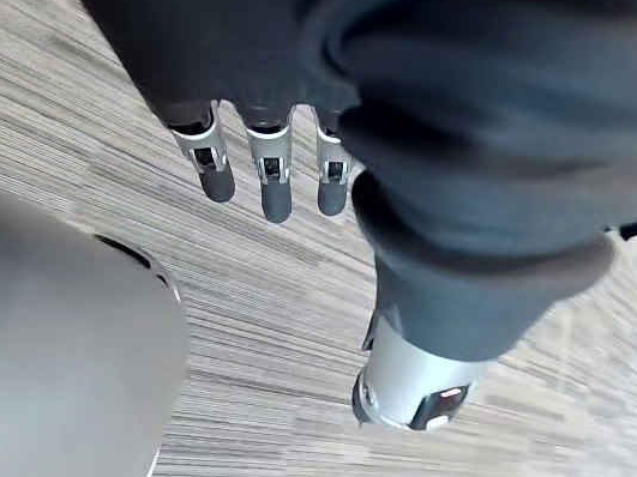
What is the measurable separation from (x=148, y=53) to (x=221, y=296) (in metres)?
0.464

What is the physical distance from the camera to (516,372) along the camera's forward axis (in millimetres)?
958

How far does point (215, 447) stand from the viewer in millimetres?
484

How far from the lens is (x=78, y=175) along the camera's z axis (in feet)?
1.401

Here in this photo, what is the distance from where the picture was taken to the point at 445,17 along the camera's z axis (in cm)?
5.3

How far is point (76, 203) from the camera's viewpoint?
16.61 inches

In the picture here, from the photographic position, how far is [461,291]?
81 millimetres

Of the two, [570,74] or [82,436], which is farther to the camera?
[82,436]

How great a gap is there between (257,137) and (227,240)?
393 millimetres

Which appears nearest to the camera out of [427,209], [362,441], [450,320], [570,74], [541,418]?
[570,74]

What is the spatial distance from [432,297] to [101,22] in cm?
9.0

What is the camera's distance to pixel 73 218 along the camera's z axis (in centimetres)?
41.8

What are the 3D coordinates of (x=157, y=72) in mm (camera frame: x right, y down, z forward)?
(-36, -37, 84)

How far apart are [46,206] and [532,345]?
1.150m

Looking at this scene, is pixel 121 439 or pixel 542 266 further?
pixel 121 439

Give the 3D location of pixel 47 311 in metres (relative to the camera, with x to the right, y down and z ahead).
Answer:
(-0.074, 0.020, 0.097)

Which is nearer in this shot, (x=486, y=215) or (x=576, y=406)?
(x=486, y=215)

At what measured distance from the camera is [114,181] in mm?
449

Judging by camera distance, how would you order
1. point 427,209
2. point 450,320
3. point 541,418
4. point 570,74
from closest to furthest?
point 570,74, point 427,209, point 450,320, point 541,418

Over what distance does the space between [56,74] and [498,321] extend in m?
0.526

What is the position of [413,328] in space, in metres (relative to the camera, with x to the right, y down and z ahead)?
(0.027, 0.026, 0.101)

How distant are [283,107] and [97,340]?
3.41 inches

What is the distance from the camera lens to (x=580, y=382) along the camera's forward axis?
47.23 inches
